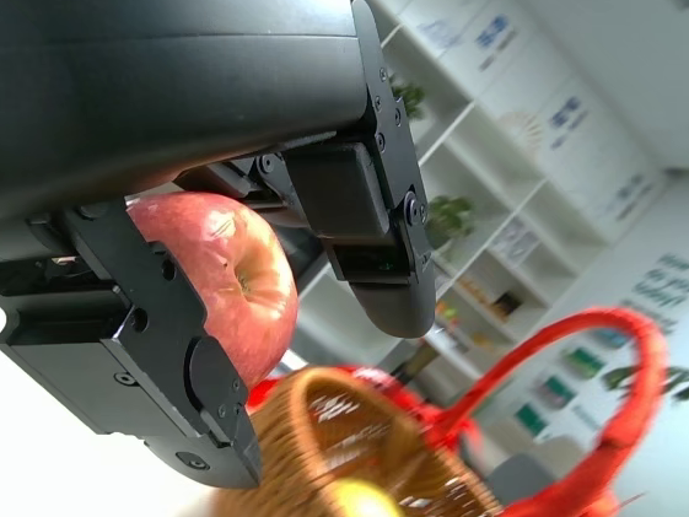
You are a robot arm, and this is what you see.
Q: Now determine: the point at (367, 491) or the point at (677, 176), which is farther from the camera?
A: The point at (677, 176)
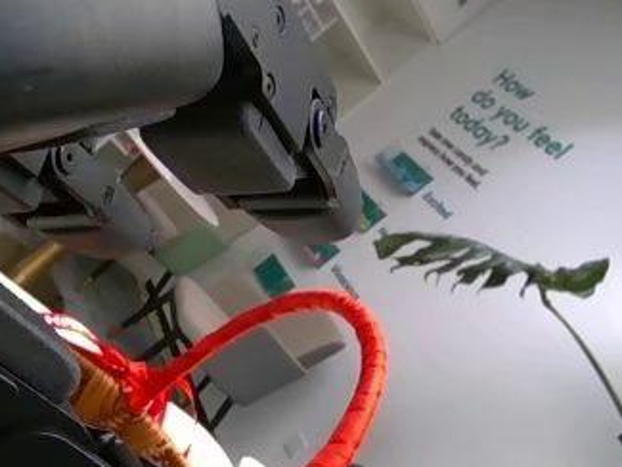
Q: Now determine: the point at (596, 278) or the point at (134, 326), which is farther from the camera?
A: The point at (134, 326)
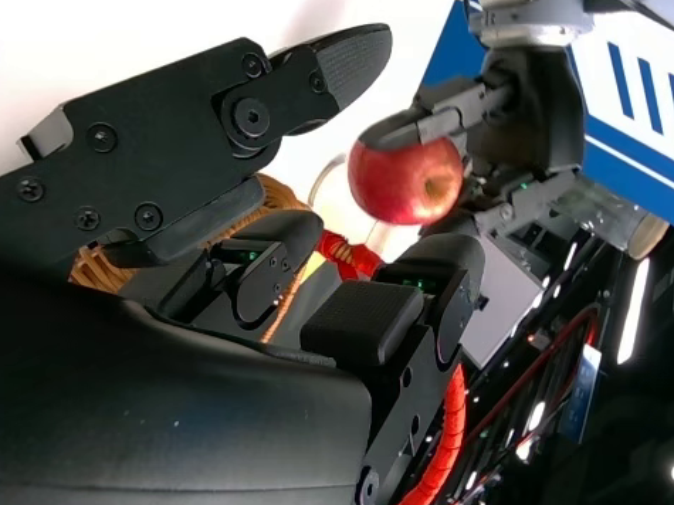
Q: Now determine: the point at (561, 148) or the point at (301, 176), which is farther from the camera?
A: The point at (301, 176)
